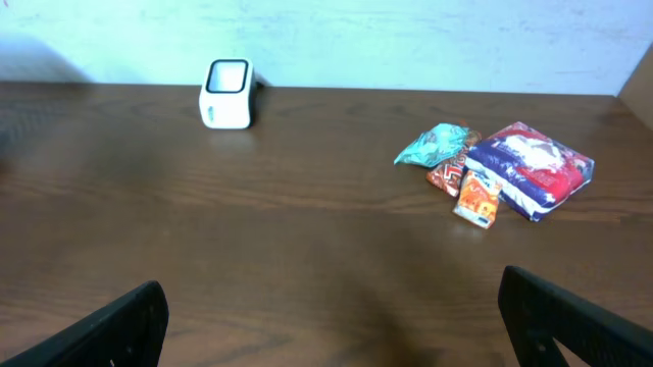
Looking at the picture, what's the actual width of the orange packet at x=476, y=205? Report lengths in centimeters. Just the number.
5.1

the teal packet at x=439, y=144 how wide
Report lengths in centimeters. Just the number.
5.4

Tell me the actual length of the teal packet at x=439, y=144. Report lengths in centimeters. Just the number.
11.4

